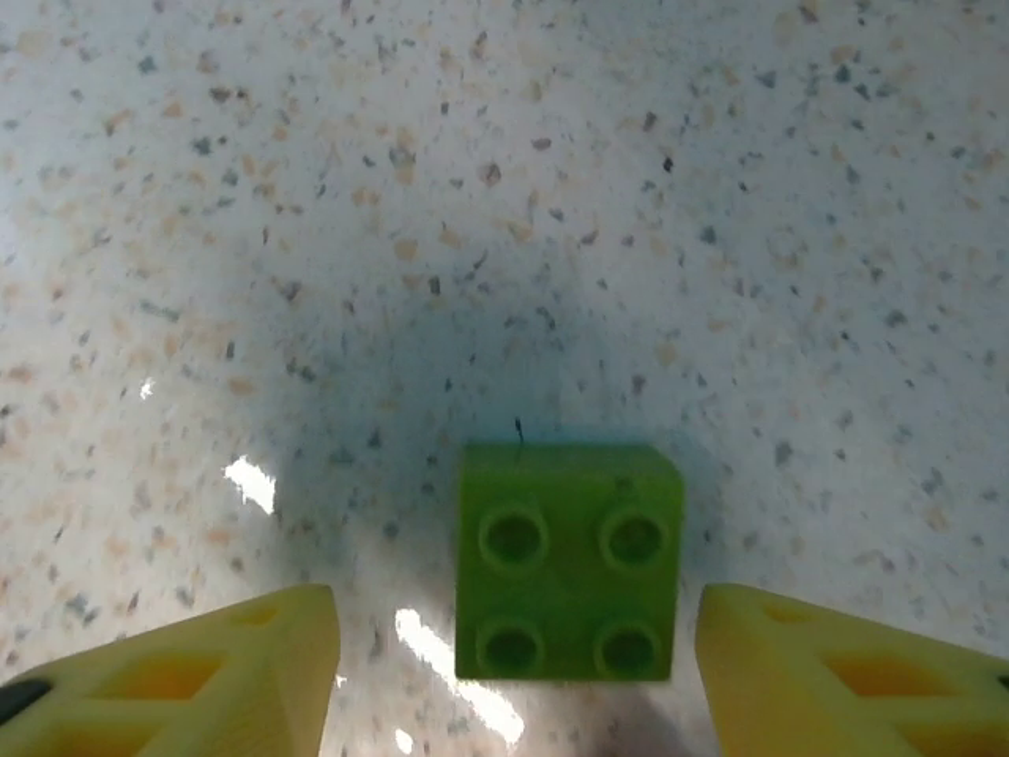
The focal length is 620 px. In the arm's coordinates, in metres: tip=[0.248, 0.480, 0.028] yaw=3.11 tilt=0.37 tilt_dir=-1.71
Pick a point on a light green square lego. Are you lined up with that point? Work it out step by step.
Light green square lego: pixel (571, 585)
Spot straight below the gripper: (516, 614)
Error right in the picture: about 0.008 m
Error up in the picture: about 0.007 m
Picture right, in the arm's axes = (cos(yaw), sin(yaw)) = (cos(3.11), sin(3.11)) = (-1.000, 0.032)
Picture up, in the arm's axes = (-sin(yaw), cos(yaw)) = (-0.032, -1.000)
Move = error right * picture right + error up * picture up = 0.008 * (-1.000, 0.032) + 0.007 * (-0.032, -1.000) = (-0.008, -0.007) m
Target = tip + move = (0.248, 0.480) + (-0.008, -0.007) = (0.240, 0.473) m
Length of the move = sqrt((-0.008)^2 + (-0.007)^2) = 0.011 m
Lined up (within 0.02 m)? 0.011 < 0.02, so yes
